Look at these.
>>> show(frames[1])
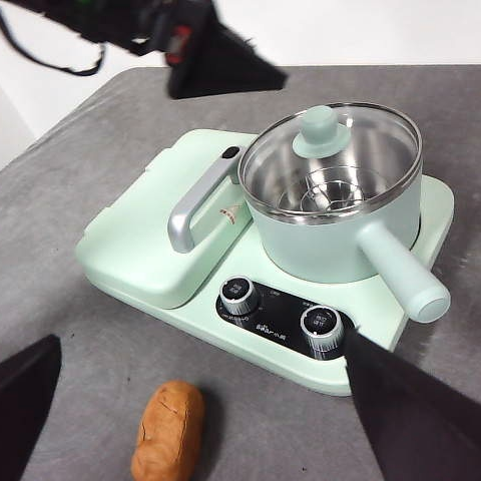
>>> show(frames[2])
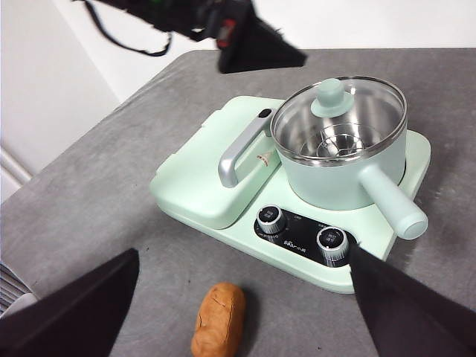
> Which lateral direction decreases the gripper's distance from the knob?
right
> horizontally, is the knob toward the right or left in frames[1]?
right
